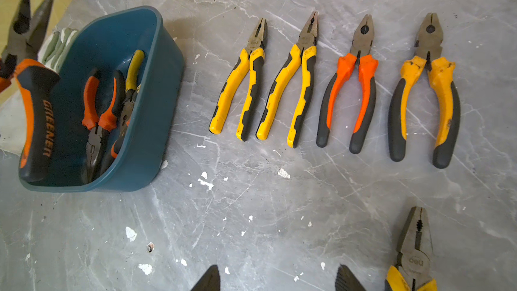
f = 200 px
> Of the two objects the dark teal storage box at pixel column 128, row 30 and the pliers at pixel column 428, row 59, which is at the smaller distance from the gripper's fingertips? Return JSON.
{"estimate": "pliers"}
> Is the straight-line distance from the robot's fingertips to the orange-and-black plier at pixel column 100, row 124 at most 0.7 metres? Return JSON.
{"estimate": true}
